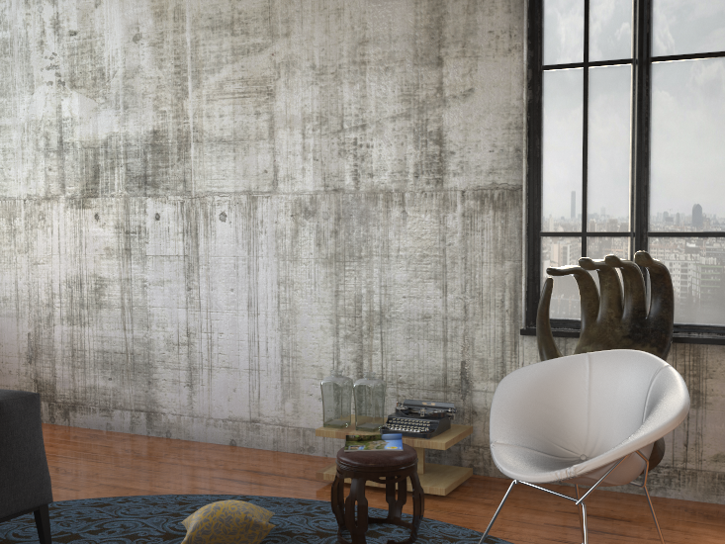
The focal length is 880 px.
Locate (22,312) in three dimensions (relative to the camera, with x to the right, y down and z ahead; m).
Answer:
(-2.83, 0.33, 7.45)

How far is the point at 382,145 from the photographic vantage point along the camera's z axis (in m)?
5.87

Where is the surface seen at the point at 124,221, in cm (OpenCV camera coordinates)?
(-184, -39, 691)

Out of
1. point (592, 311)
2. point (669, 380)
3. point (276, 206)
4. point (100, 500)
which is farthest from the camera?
point (276, 206)

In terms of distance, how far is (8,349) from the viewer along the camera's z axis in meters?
7.55

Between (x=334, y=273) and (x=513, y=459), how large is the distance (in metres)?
2.55

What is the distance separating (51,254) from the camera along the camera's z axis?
7266mm

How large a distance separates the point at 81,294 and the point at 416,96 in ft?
10.6

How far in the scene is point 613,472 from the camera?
3.65 m

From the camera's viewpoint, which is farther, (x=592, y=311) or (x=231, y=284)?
(x=231, y=284)

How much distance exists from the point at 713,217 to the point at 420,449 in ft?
7.37

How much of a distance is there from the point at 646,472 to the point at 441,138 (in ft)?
8.81

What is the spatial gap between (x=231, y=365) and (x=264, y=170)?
4.76 feet

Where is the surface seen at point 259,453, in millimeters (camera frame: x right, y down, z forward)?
(-735, 1301, 6310)

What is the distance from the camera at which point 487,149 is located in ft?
18.2

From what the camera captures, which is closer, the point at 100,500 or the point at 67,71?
the point at 100,500

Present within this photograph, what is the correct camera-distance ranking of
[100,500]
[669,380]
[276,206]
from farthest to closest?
1. [276,206]
2. [100,500]
3. [669,380]

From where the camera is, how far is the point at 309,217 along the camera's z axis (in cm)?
615

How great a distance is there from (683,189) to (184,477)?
11.8 feet

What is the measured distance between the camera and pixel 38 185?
287 inches

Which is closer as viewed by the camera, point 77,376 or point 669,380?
point 669,380

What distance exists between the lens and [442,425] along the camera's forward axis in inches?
210

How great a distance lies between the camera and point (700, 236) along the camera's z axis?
199 inches
